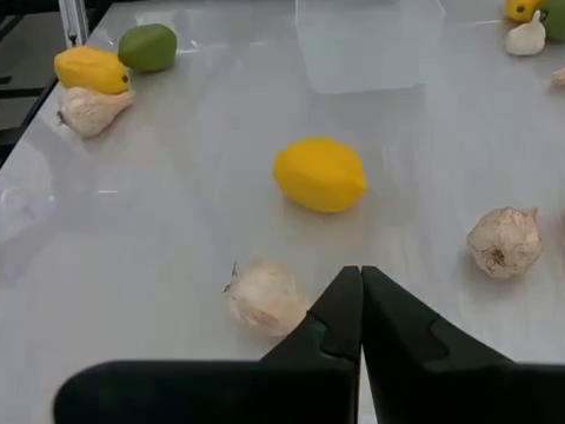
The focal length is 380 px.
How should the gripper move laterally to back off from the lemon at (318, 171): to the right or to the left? right
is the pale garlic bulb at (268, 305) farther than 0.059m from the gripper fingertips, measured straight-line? yes
